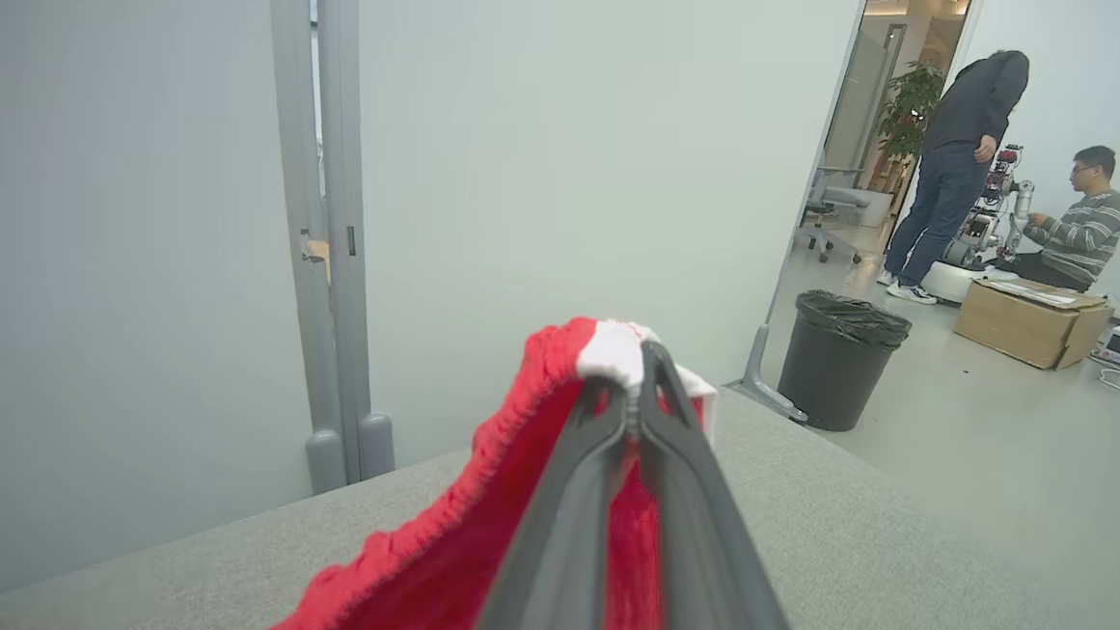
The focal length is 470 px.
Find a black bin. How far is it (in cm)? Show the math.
Location: (839, 358)
Edges: (807, 414), (860, 299)
Span in pixels = sqrt((860 - 807)^2 + (414 - 299)^2) = 127 px
Real span: about 33.6 cm
Distance = focal length * real span / span in pixels = 470 * 33.6 / 127 = 124.3 cm
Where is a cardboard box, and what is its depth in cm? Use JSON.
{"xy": [1027, 322], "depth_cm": 233.5}
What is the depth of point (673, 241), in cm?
90.5
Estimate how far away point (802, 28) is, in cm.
90.2
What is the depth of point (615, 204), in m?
0.782
